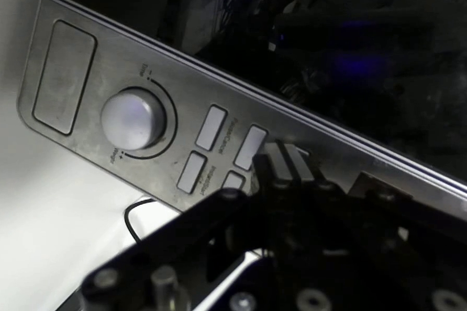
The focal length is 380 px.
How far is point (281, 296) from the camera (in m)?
0.084
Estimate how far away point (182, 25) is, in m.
0.184
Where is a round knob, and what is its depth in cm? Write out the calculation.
Pixel: (132, 118)
Edge pixels: (102, 130), (164, 109)
Apparent size = sqrt((164 - 102)^2 + (130 - 109)^2) = 65 px
Actual size: about 3.3 cm
Distance = focal length * actual size / apparent size = 380 * 3.3 / 65 = 19.3 cm
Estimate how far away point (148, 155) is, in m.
0.205
